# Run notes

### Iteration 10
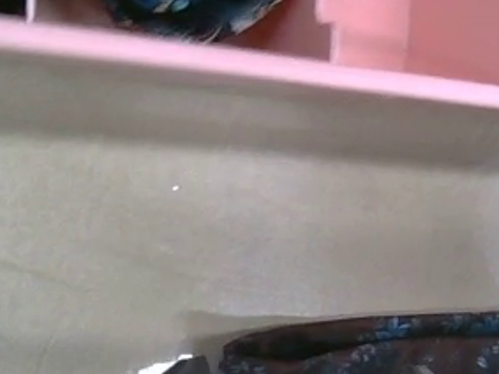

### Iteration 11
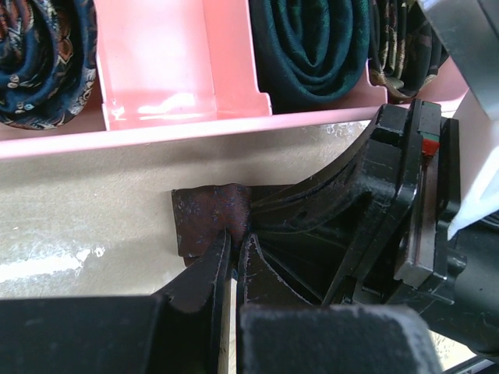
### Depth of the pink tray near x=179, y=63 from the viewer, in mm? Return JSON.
{"estimate_mm": 177}

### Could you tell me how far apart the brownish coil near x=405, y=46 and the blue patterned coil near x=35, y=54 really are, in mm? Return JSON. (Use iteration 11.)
{"estimate_mm": 177}

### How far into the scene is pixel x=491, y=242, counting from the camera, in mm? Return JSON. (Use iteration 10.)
{"estimate_mm": 253}

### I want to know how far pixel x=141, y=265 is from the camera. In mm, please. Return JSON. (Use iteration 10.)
{"estimate_mm": 216}

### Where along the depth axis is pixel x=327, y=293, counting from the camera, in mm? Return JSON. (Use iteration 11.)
{"estimate_mm": 129}

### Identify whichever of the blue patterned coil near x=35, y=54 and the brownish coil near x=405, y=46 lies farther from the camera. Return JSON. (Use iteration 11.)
{"estimate": "brownish coil"}

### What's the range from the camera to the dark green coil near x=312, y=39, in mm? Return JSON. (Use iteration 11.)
{"estimate_mm": 140}

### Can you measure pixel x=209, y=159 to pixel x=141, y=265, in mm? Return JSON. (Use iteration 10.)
{"estimate_mm": 39}

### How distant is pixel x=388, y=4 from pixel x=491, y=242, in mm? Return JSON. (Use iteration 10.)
{"estimate_mm": 95}

